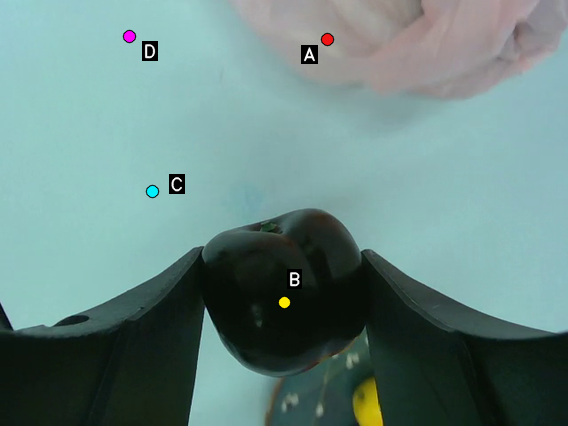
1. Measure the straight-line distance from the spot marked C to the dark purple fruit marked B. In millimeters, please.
251 mm.
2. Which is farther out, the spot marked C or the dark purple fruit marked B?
The spot marked C.
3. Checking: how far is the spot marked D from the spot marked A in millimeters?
189 mm.
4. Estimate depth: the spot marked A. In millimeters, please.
336 mm.
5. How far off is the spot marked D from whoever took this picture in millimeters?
322 mm.
